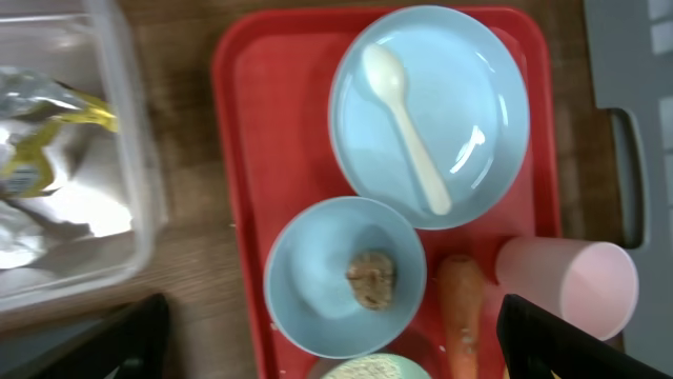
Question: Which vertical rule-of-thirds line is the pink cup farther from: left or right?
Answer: left

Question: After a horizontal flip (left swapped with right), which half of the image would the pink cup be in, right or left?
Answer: left

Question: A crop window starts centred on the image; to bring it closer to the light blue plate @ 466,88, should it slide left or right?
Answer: right

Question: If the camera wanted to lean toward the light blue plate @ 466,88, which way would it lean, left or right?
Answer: right

